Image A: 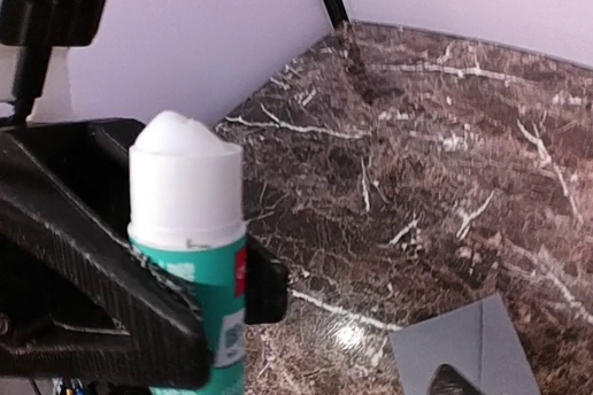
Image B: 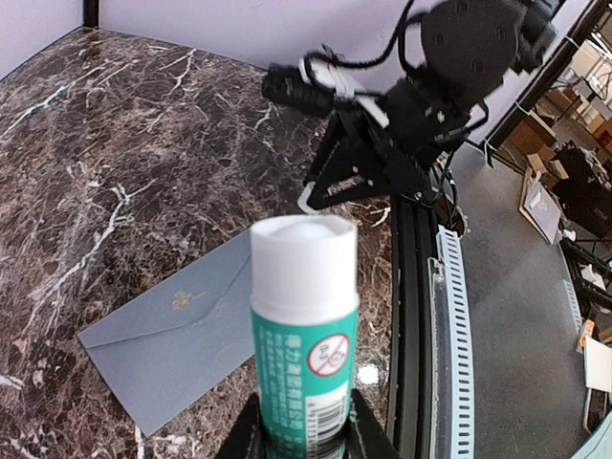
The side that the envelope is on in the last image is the left.
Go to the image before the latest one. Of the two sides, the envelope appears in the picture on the right.
